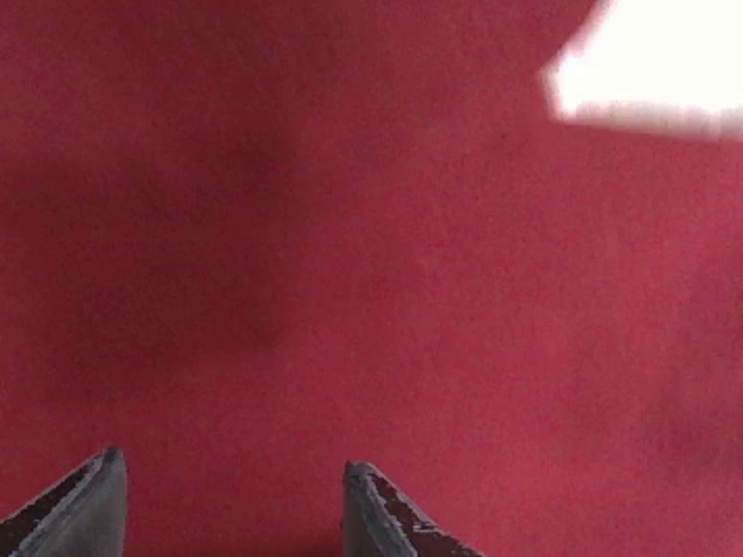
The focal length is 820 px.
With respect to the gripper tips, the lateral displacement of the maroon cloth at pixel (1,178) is 4.6 centimetres left.
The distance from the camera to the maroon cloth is 15.9 centimetres.
